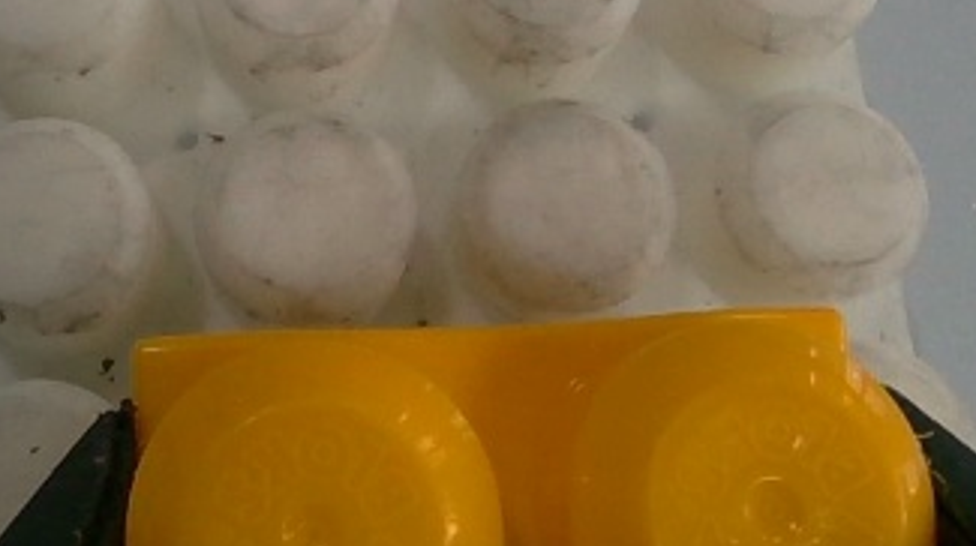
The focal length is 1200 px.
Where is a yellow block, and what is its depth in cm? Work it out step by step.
Position in the image: (385, 520)
Endpoints: (131, 540), (929, 504)
Span in the image = sqrt((929 - 131)**2 + (540 - 504)**2) = 799 px
Real span ~ 5.4 cm
Distance = focal length * real span / span in the image = 1200 * 5.4 / 799 = 8.1 cm
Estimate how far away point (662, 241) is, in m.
0.12
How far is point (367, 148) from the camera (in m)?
0.12
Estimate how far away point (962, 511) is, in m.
0.08
